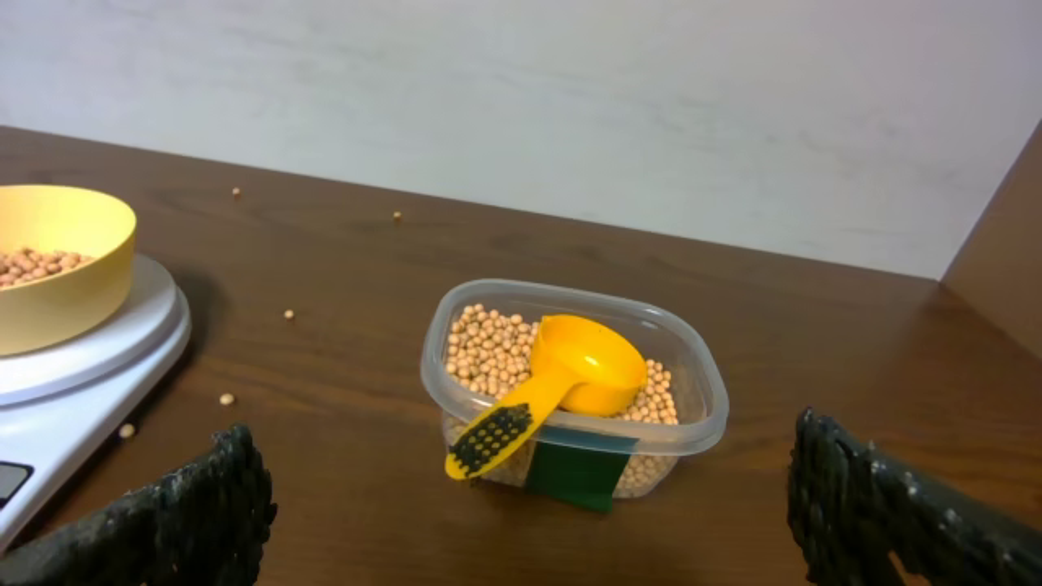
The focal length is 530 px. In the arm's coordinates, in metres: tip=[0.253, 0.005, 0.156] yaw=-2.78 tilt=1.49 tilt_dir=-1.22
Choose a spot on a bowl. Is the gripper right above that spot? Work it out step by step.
Bowl: pixel (56, 218)
Where the gripper would land: below the picture
Error right in the picture: about -0.266 m
Error up in the picture: about 0.224 m
Picture right, in the arm's axes = (cos(yaw), sin(yaw)) = (cos(-2.78), sin(-2.78)) = (-0.935, -0.354)
Picture up, in the arm's axes = (-sin(yaw), cos(yaw)) = (0.354, -0.935)
Move = error right * picture right + error up * picture up = -0.266 * (-0.935, -0.354) + 0.224 * (0.354, -0.935) = (0.328, -0.115) m
Target = tip + move = (0.253, 0.005) + (0.328, -0.115) = (0.581, -0.110) m
Distance to move = sqrt(0.328^2 + (-0.115)^2) = 0.348 m
Lined up (within 0.02 m)? 0.348 >= 0.02, so no
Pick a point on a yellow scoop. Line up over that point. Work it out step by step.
Yellow scoop: pixel (588, 380)
Where the gripper would land: below the picture
Error right in the picture: about 0.049 m
Error up in the picture: about 0.144 m
Picture right, in the arm's axes = (cos(yaw), sin(yaw)) = (cos(-2.78), sin(-2.78)) = (-0.935, -0.354)
Picture up, in the arm's axes = (-sin(yaw), cos(yaw)) = (0.354, -0.935)
Move = error right * picture right + error up * picture up = 0.049 * (-0.935, -0.354) + 0.144 * (0.354, -0.935) = (0.005, -0.152) m
Target = tip + move = (0.253, 0.005) + (0.005, -0.152) = (0.258, -0.147) m
Distance to move = sqrt(0.005^2 + (-0.152)^2) = 0.152 m
Lined up to begin with (within 0.02 m)? 0.152 >= 0.02, so no
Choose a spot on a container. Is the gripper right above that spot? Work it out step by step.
Container: pixel (668, 341)
Where the gripper would land: below the picture
Error right in the picture: about 0.108 m
Error up in the picture: about 0.205 m
Picture right, in the arm's axes = (cos(yaw), sin(yaw)) = (cos(-2.78), sin(-2.78)) = (-0.935, -0.354)
Picture up, in the arm's axes = (-sin(yaw), cos(yaw)) = (0.354, -0.935)
Move = error right * picture right + error up * picture up = 0.108 * (-0.935, -0.354) + 0.205 * (0.354, -0.935) = (-0.028, -0.230) m
Target = tip + move = (0.253, 0.005) + (-0.028, -0.230) = (0.225, -0.225) m
Distance to move = sqrt((-0.028)^2 + (-0.230)^2) = 0.232 m
Lined up (within 0.02 m)? 0.232 >= 0.02, so no
